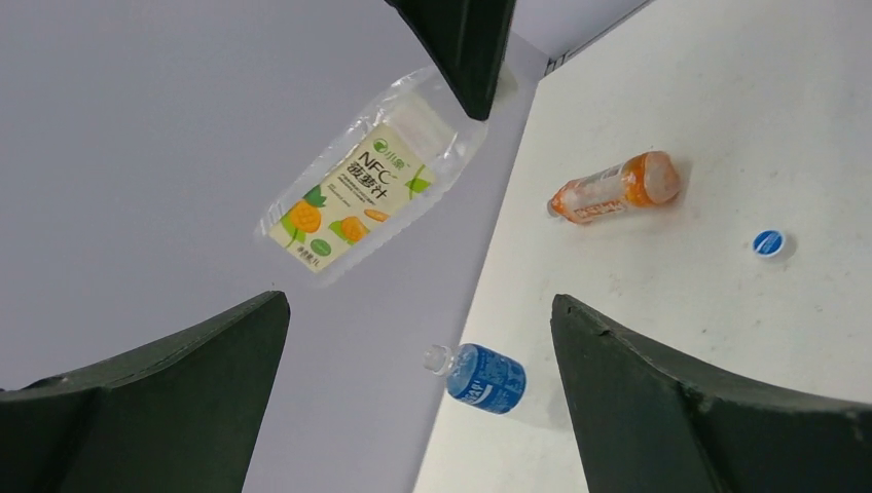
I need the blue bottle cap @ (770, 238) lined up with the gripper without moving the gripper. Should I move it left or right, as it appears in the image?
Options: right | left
left
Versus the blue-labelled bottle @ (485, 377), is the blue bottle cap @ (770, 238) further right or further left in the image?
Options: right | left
right
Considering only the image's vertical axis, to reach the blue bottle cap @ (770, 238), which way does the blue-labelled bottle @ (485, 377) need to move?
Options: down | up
up
